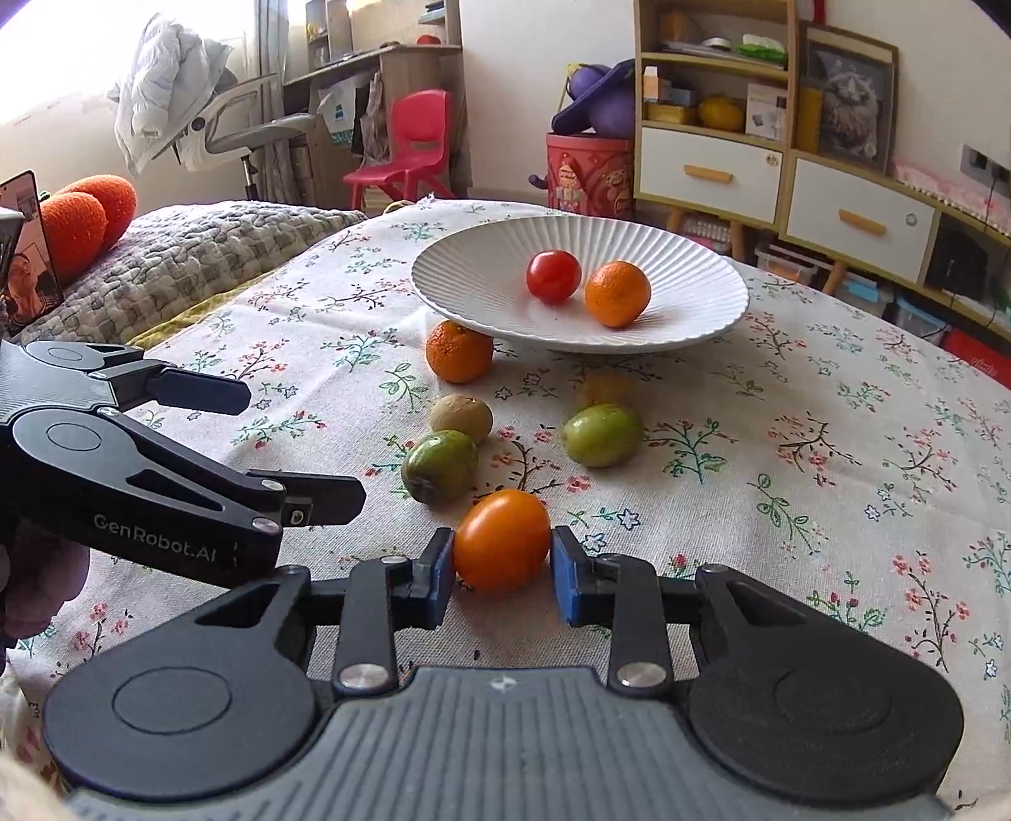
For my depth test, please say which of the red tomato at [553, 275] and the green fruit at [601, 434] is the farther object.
That's the red tomato.
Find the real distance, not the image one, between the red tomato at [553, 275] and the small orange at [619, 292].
5.4 centimeters or so.
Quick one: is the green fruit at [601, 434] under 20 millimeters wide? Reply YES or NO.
NO
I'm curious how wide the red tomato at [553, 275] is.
Approximately 3.5 centimeters.
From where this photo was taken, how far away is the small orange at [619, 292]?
Depth: 26.0 centimeters.
